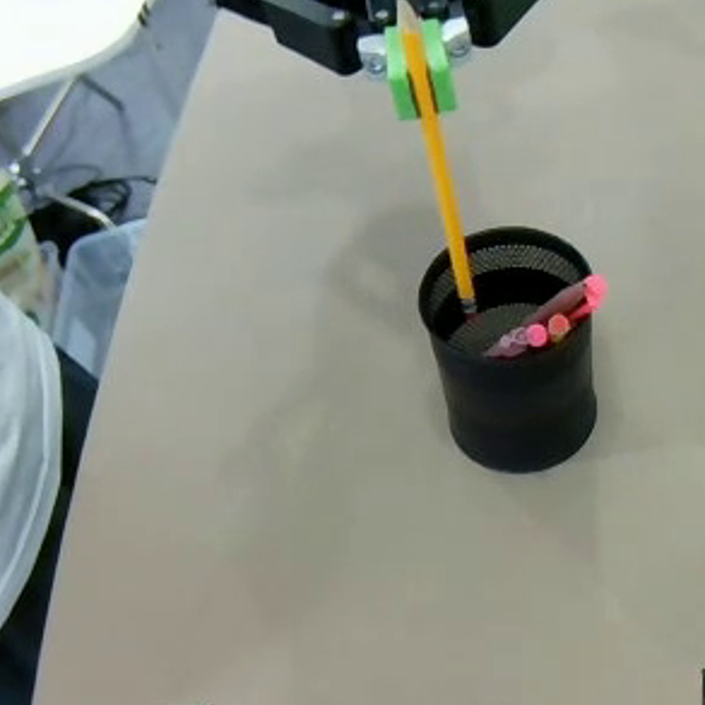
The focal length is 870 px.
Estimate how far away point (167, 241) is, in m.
0.604
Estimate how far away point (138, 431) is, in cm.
51.9
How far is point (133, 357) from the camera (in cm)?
55.1
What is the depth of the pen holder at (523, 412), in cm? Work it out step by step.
Physical size ≈ 12.3 cm
Opposite edges: (502, 229), (512, 469)
Size in pixels = √((512 − 502)² + (469 − 229)²) = 240 px
Depth = focal length × physical size / size in pixels = 870 × 12.3 / 240 = 44.6 cm
